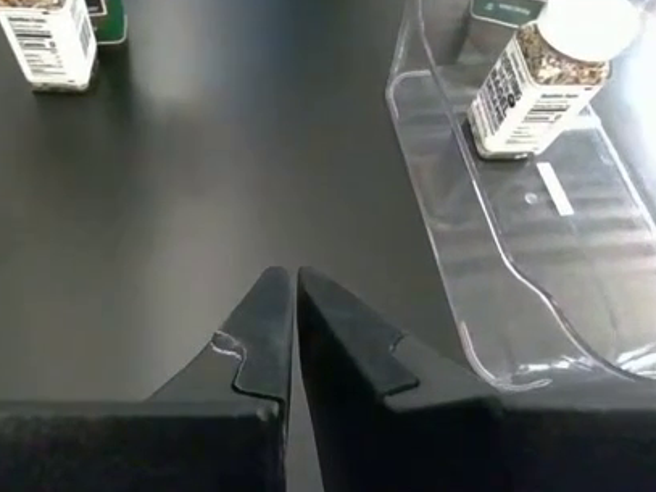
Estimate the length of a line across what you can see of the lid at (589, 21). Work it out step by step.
True size ≈ 4.4 cm
Edge pixels: (548, 1), (630, 42)
Size in pixels = √((630 − 548)² + (42 − 1)²) = 92 px
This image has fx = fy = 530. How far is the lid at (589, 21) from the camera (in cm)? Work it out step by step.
Distance from the camera = focal length × true size ÷ size in pixels = 530 × 4.4 ÷ 92 = 25.3 cm
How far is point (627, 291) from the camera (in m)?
0.31
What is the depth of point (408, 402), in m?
0.06
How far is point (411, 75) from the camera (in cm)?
38.3
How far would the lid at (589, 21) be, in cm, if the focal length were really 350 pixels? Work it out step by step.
Distance from the camera = focal length × true size ÷ size in pixels = 350 × 4.4 ÷ 92 = 16.7 cm
